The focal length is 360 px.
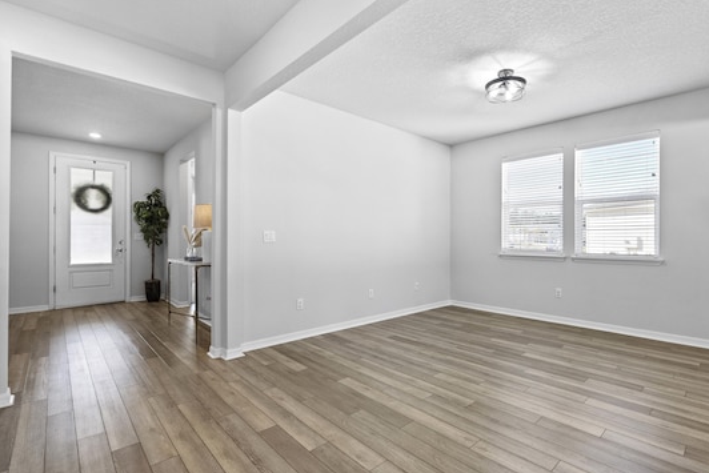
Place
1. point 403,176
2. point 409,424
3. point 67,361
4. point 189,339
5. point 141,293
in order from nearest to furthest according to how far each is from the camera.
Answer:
point 409,424 < point 67,361 < point 189,339 < point 403,176 < point 141,293

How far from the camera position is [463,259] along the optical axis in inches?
226

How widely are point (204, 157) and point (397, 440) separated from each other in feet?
14.6

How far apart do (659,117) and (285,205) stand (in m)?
4.28

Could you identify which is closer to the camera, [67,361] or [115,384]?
[115,384]

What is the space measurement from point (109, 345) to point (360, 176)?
10.9ft

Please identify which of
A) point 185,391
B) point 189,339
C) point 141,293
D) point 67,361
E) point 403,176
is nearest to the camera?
point 185,391

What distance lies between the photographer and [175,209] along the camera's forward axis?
20.8 feet

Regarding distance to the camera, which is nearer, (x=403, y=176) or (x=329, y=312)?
(x=329, y=312)

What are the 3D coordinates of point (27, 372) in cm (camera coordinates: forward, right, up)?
(324, -270, -113)

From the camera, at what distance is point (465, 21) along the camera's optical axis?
2.57 metres

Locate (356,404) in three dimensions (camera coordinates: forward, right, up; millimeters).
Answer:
(2484, 25, -1146)

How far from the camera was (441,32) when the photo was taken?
2.72m

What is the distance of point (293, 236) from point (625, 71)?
12.1 feet

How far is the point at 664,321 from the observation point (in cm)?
372

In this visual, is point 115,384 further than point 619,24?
Yes

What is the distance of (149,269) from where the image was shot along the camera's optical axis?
6.91m

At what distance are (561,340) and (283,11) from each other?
409 centimetres

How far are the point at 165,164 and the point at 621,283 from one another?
738cm

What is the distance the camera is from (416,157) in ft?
17.8

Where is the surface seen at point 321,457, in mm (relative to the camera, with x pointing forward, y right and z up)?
(1906, -160, -1147)

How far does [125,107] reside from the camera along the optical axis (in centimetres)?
462

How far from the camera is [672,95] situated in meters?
3.66
